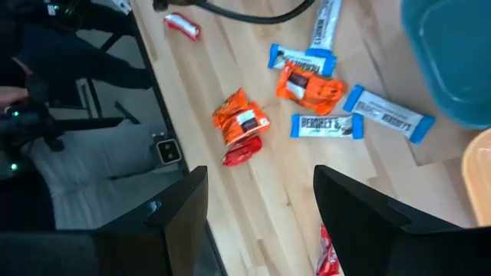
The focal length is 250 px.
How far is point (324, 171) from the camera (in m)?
0.10
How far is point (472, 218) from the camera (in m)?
0.27
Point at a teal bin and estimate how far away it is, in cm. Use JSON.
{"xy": [447, 24], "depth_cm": 25.7}
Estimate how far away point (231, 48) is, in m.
0.41
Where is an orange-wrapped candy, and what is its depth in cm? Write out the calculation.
Pixel: (314, 91)
Edges: (279, 79), (337, 100)
Apparent span = √((337 − 279)² + (100 − 79)²) = 62 px
True span ≈ 8.5 cm
Depth = focal length × true span / apparent span = 250 × 8.5 / 62 = 34.3 cm
